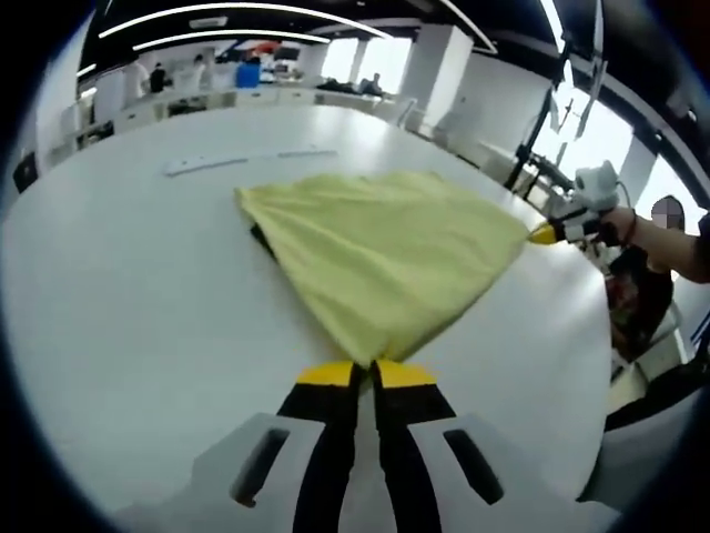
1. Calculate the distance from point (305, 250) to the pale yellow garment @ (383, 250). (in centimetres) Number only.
6.6
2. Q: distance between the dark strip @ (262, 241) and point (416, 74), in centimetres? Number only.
482.8
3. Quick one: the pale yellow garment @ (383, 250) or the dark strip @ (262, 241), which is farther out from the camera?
pale yellow garment
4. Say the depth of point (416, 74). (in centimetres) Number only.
331.3
